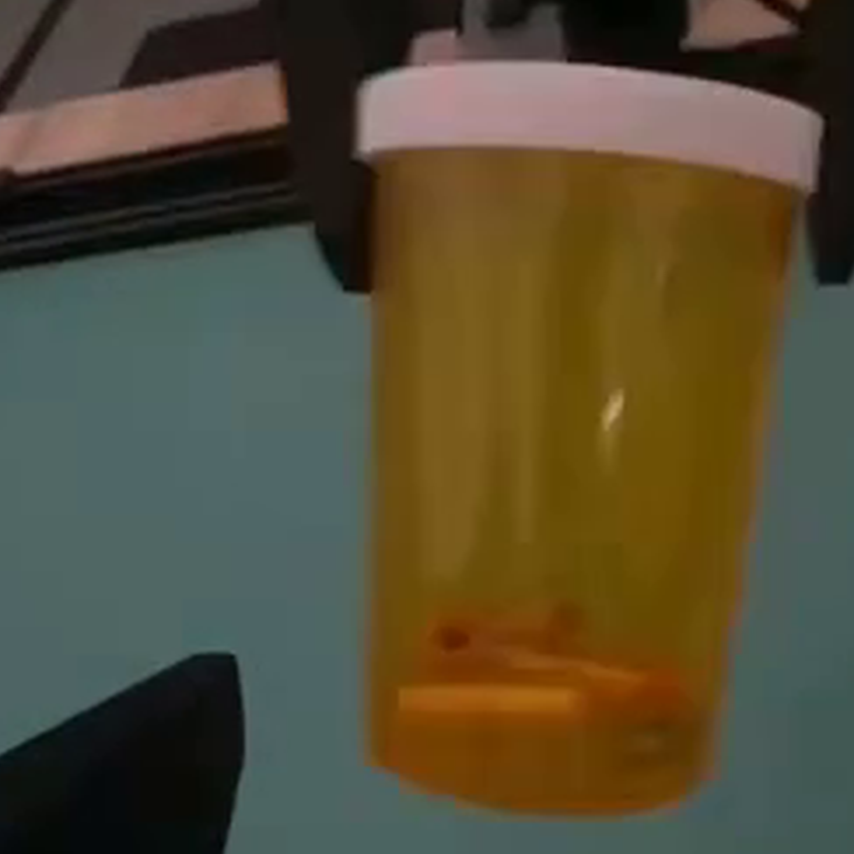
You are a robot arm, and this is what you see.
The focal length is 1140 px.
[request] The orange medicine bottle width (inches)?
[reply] Approximately 1.5 inches
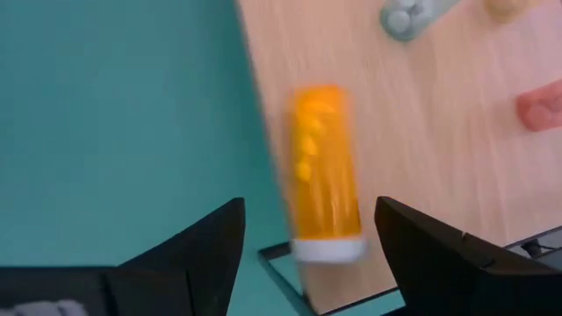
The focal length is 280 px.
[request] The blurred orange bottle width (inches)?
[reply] Approximately 1.0 inches
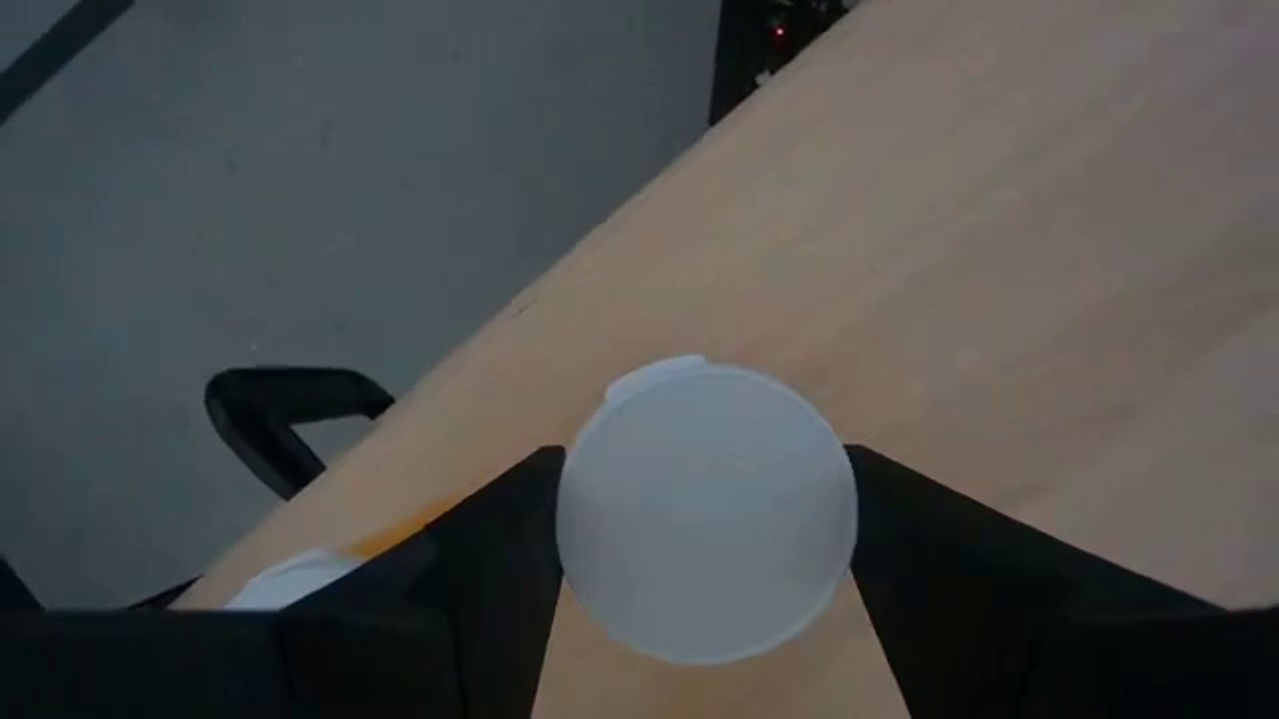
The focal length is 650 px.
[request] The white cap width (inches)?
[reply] Approximately 1.8 inches
